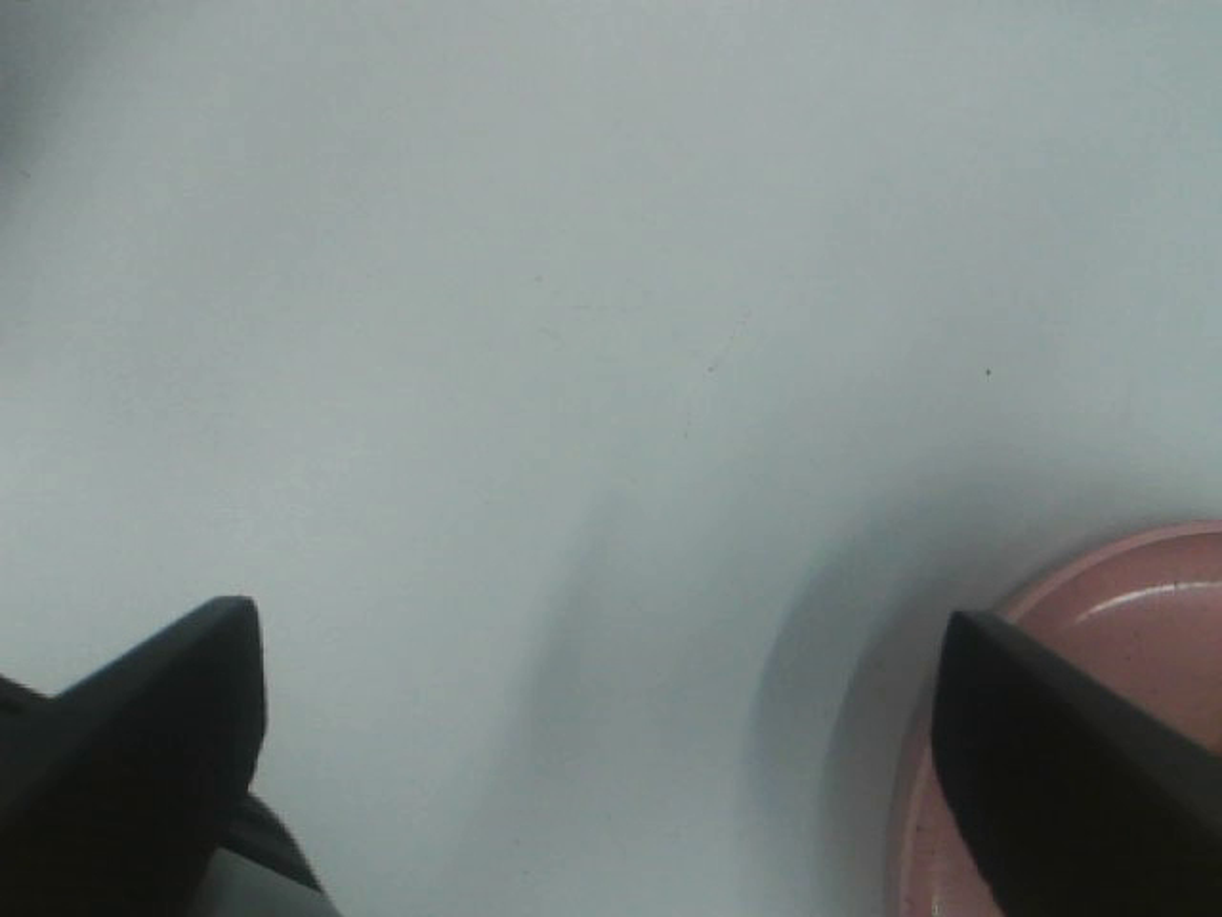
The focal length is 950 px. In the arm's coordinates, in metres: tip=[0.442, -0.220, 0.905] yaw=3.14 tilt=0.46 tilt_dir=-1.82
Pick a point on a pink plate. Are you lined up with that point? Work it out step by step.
Pink plate: at (1129, 648)
Going straight down, the gripper lands at: (534, 574)
Offset right in the picture ~ 0.170 m
Offset up in the picture ~ -0.021 m
Picture right, in the arm's axes = (cos(yaw), sin(yaw)) = (cos(3.14), sin(3.14)) = (-1.000, 0.002)
Picture up, in the arm's axes = (-sin(yaw), cos(yaw)) = (-0.002, -1.000)
Move = offset right * picture right + offset up * picture up = 0.170 * (-1.000, 0.002) + (-0.021) * (-0.002, -1.000) = (-0.170, 0.021) m
Goal = tip + move = (0.442, -0.220) + (-0.170, 0.021) = (0.272, -0.199) m
Length of the move = sqrt((-0.170)**2 + 0.021**2) = 0.171 m
Lined up (within 0.02 m)? 0.171 >= 0.02, so no
